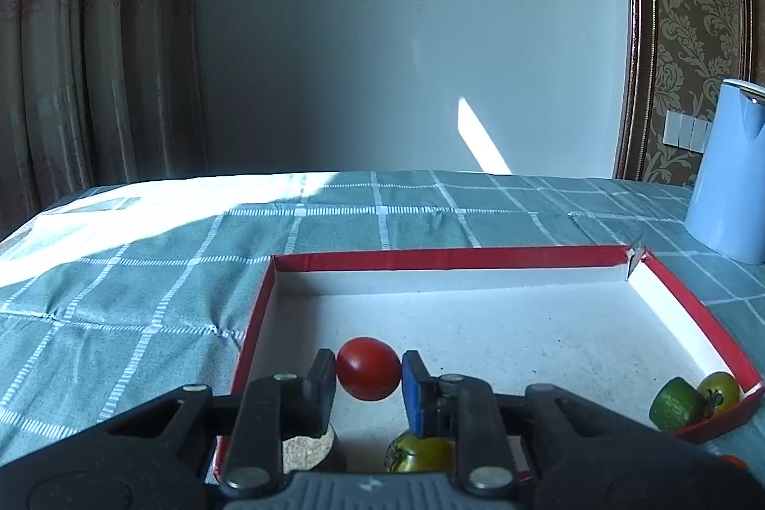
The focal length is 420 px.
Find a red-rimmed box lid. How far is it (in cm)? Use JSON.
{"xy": [437, 257], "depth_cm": 30.9}
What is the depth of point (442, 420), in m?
0.10
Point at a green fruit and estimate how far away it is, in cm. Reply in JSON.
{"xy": [676, 402], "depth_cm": 17.0}
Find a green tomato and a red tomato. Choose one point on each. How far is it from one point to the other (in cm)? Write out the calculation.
Green tomato: pixel (416, 453), depth ≈ 15.5 cm
Red tomato: pixel (368, 367), depth ≈ 13.7 cm
Gap in the image plane ≈ 4.6 cm
Depth gap = 15.5 − 13.7 = 1.8 cm
Total distance = √(gap in the image plane² + depth gap²) = √(4.6² + 1.8²) = 4.9 cm
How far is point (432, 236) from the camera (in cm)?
40.7
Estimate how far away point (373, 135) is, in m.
1.09
